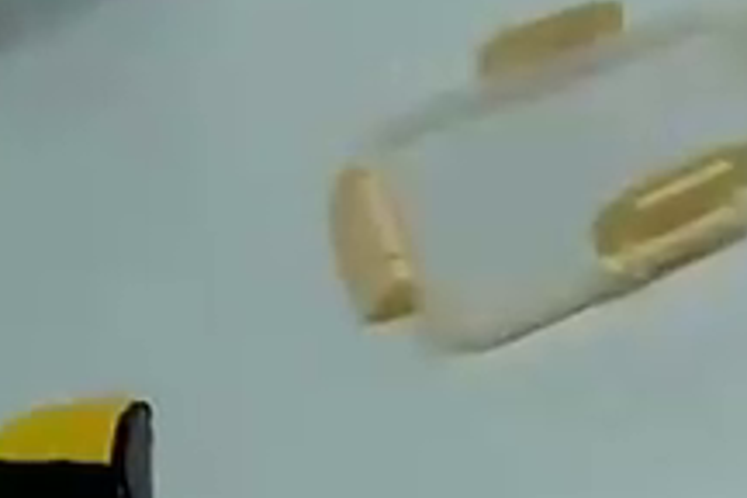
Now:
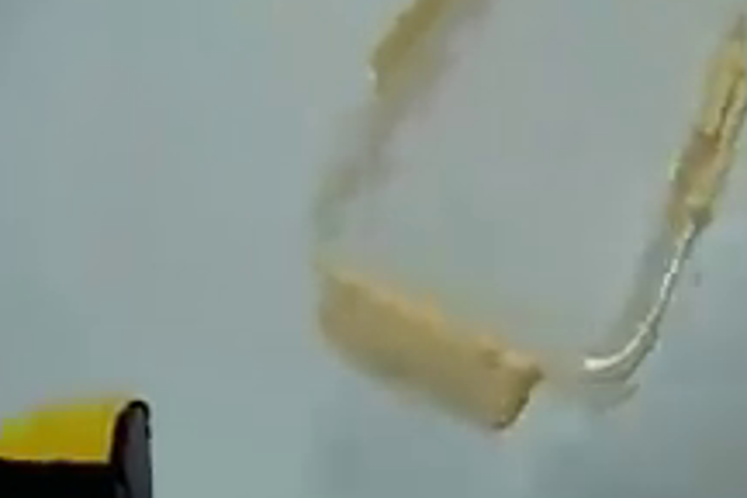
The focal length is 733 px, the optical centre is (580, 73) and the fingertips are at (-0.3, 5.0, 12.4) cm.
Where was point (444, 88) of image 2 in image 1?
[527, 106]
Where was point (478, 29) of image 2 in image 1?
[583, 78]
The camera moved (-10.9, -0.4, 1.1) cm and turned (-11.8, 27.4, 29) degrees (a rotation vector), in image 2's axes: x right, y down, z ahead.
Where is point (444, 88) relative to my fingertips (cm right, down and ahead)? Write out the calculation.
In image 1: (527, 106)
Lens distortion: small
With the camera's turn undone = (527, 106) rotated by (11.8, -27.4, -29) degrees = (131, 76)
Parallax in x = 131 - 444 = -313 px
Pixels from centre = 131 - 580 = -449 px
Depth = (focal length · move right - pixels from centre · move ahead) / parallax = (733 · (-10.9) - (-449) · 1.1) / (-313) = (-7989.7 - (-493.9)) / (-313) = -7495.8 / (-313) = 23.9 cm
Right of the camera = (x - centre x) · depth / focal length = (444 - 580) · 23.9 / 733 = -4.4 cm
Down from the camera = (y - centre y) · depth / focal length = (88 - 73) · 23.9 / 733 = 0.5 cm
From the fingertips = (right, down, depth) - fingertips = (-4.4, 0.5, 23.9) - (-0.3, 5.0, 12.4) = (-4.1, -4.5, 11.5) cm
Is that point where the fingertips would close? no
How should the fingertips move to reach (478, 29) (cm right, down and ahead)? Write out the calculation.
In image 1: (583, 78)
Lens distortion: small
With the camera's turn undone = (583, 78) rotated by (11.8, -27.4, -29) degrees = (176, 15)
Parallax in x = 176 - 478 = -302 px
Pixels from centre = 176 - 580 = -404 px
Depth = (focal length · move right - pixels from centre · move ahead) / parallax = (733 · (-10.9) - (-404) · 1.1) / (-302) = (-7989.7 - (-444.4)) / (-302) = -7545.3 / (-302) = 25.0 cm
Right of the camera = (x - centre x) · depth / focal length = (478 - 580) · 25.0 / 733 = -3.5 cm
Down from the camera = (y - centre y) · depth / focal length = (29 - 73) · 25.0 / 733 = -1.5 cm
From the fingertips = (right, down, depth) - fingertips = (-3.5, -1.5, 25.0) - (-0.3, 5.0, 12.4) = (-3.2, -6.5, 12.6) cm
Is that point where the fingertips would close? no
